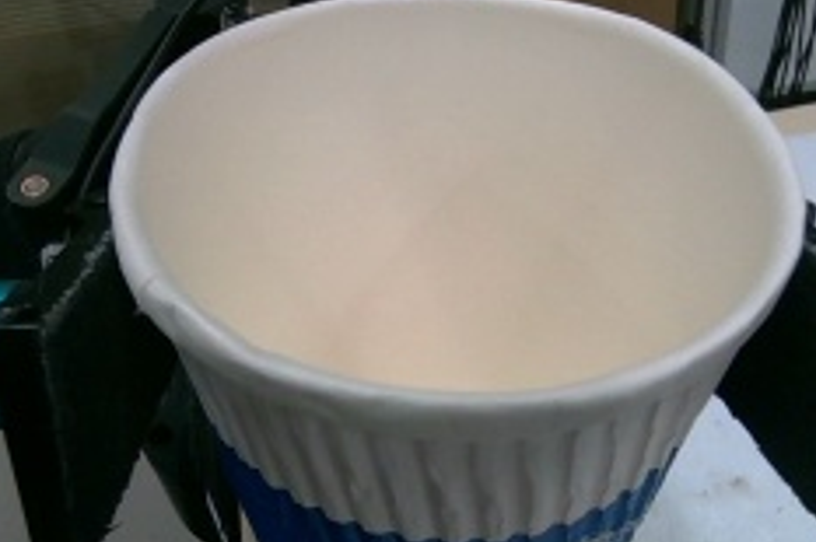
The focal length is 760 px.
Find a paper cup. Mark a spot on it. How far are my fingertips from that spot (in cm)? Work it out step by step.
Where the fingertips would meet: pixel (431, 309), depth ≈ 11.2 cm
Paper cup: pixel (457, 197), depth ≈ 10.7 cm
Forward = object depth − fingertip depth = 10.7 − 11.2 = -0.5 cm
Right of the fingertips ≈ 0.3 cm
Down from the fingertips ≈ -1.6 cm
Distance = √(forward² + right² + down²) = √((-0.5)² + 0.3² + (-1.6)²) = 1.7 cm
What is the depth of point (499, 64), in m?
0.10
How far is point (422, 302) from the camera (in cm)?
11.0
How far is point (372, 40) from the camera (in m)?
0.10
